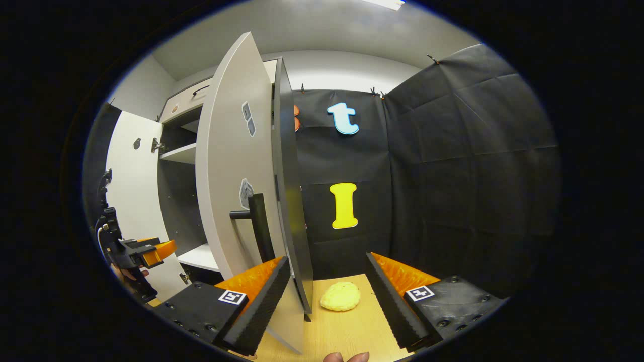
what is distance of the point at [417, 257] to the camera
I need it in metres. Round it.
It's about 0.79 m away.

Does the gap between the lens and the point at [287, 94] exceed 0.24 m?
yes

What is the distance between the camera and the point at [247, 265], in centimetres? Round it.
Somewhere near 16 cm.

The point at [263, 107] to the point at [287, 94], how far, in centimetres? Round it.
I get 26 cm.

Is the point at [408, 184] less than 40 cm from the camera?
no

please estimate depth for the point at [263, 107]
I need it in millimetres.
Depth: 291 mm.

